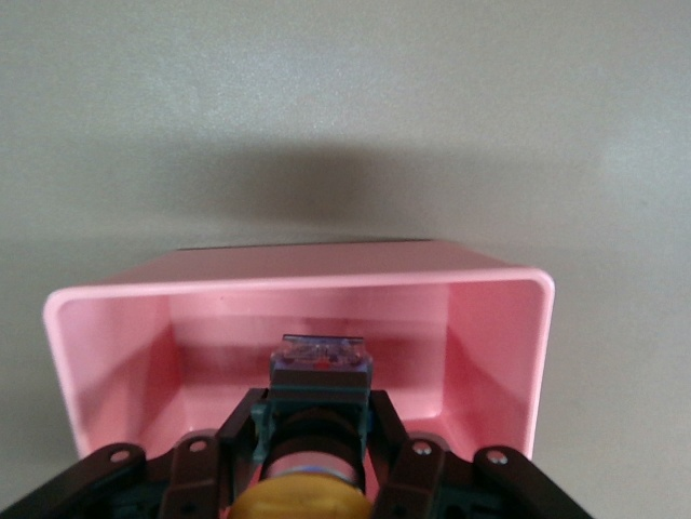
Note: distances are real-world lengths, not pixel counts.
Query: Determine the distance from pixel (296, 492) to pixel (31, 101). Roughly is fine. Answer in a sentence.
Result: The 3D distance between pixel (296, 492) and pixel (31, 101) comes to 18 centimetres.
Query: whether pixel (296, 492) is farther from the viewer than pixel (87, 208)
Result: No
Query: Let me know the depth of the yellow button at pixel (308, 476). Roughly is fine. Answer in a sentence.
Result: The yellow button at pixel (308, 476) is at a depth of 10 centimetres.
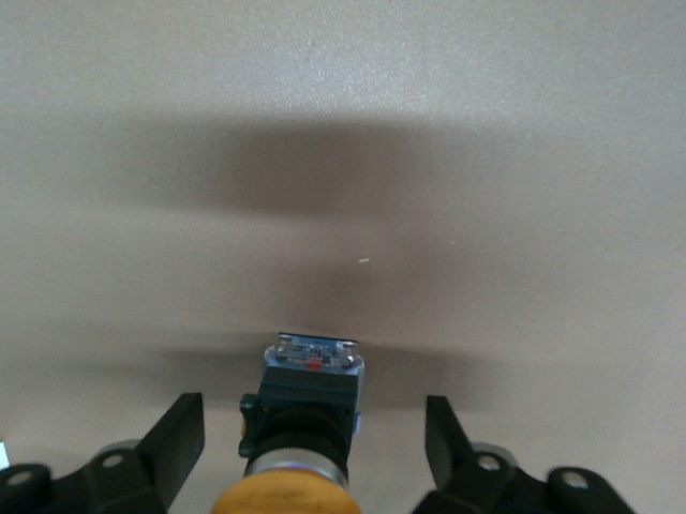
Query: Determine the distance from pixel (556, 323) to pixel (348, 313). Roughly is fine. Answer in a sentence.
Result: The 3D distance between pixel (556, 323) and pixel (348, 313) comes to 8 centimetres.
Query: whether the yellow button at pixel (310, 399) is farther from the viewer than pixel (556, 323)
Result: No
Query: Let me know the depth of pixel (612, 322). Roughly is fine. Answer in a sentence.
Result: Pixel (612, 322) is at a depth of 16 centimetres.
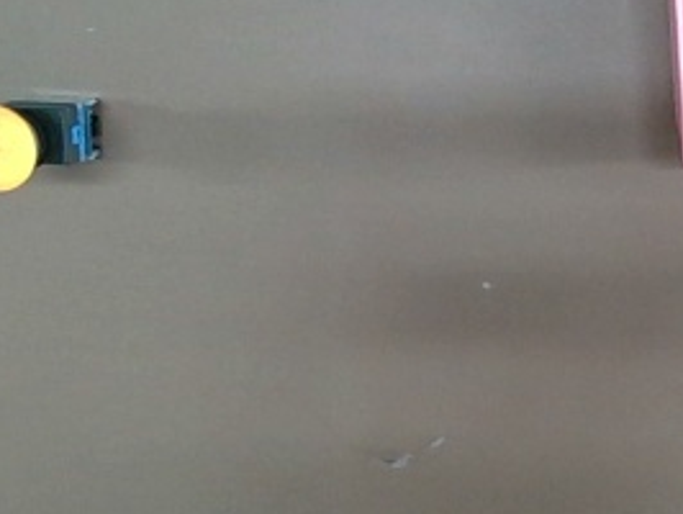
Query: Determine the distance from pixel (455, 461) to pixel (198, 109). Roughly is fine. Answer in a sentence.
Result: The 3D distance between pixel (455, 461) and pixel (198, 109) comes to 23 centimetres.
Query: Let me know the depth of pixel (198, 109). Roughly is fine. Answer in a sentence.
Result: Pixel (198, 109) is at a depth of 52 centimetres.
